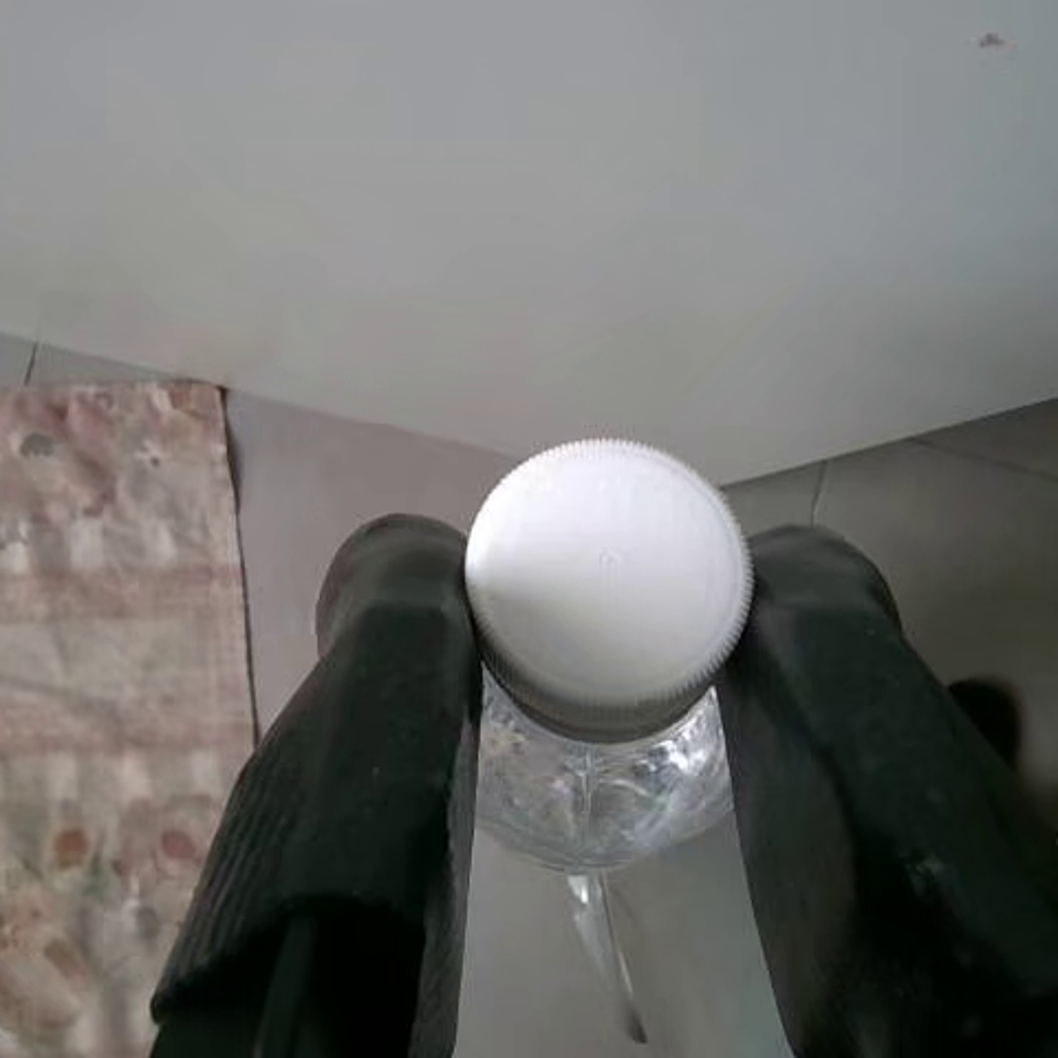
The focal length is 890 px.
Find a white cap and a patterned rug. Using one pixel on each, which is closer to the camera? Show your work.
White cap: pixel (609, 578), depth ≈ 8.1 cm
Patterned rug: pixel (36, 682), depth ≈ 63.6 cm
Depths: 8.1 < 63.6
Closer: white cap
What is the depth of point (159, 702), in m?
0.639
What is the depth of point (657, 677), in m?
0.081
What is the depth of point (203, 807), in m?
0.637
